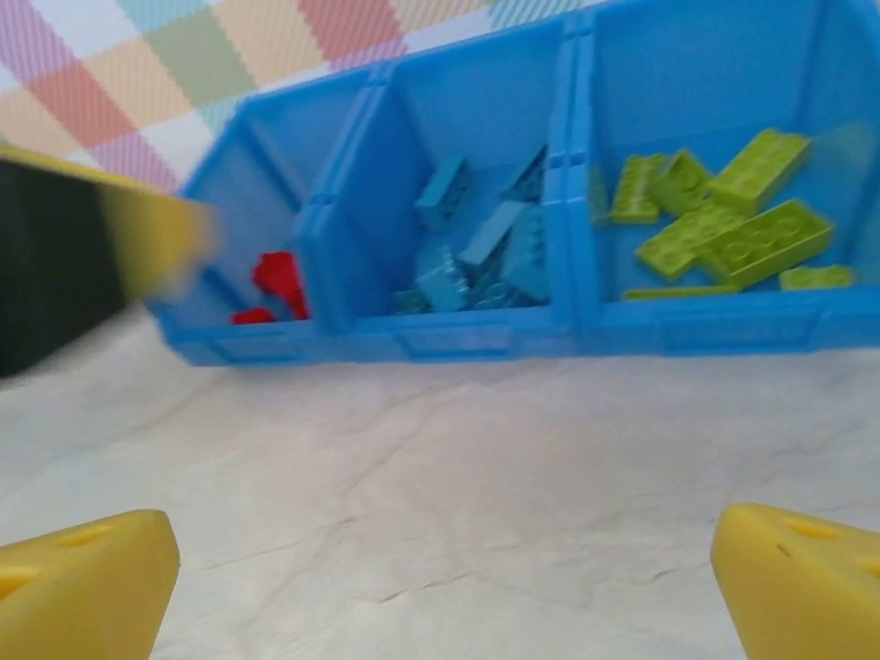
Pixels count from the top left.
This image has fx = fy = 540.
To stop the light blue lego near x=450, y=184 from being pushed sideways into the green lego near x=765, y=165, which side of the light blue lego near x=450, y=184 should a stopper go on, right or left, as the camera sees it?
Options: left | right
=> right
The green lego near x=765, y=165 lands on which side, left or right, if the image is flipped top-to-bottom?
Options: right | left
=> right
